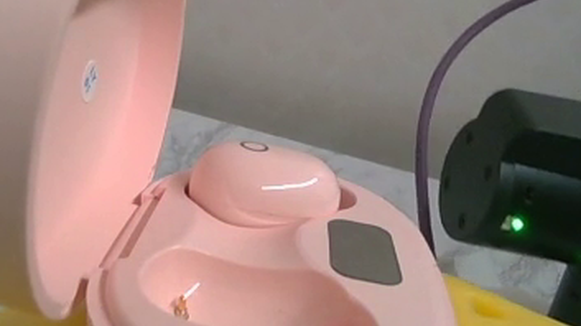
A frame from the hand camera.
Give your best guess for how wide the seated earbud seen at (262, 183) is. 11 mm
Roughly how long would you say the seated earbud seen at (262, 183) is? 21 mm
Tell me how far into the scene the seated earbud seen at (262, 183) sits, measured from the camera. 84 mm
